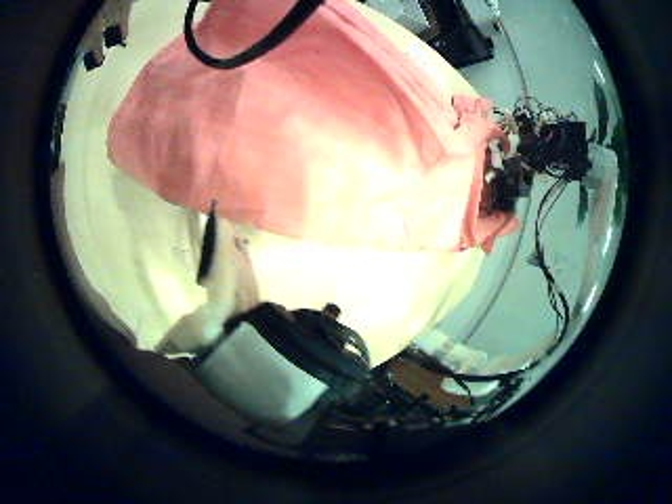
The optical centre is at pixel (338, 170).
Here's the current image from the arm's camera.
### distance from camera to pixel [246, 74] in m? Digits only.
0.090

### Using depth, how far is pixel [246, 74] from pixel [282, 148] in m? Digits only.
0.060

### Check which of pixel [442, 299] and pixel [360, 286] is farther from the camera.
pixel [442, 299]

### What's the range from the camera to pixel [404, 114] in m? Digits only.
0.162

